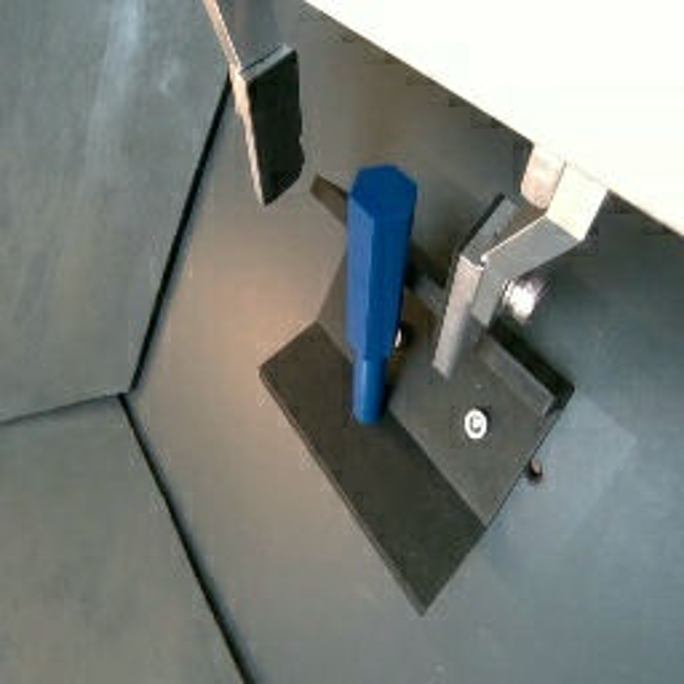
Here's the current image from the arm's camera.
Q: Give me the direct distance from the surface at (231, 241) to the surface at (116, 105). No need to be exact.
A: 0.11 metres
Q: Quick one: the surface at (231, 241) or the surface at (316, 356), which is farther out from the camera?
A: The surface at (231, 241)
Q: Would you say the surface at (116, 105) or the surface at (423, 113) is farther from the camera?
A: The surface at (116, 105)
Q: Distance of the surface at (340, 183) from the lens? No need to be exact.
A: 0.24 metres
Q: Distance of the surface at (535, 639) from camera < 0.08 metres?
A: No
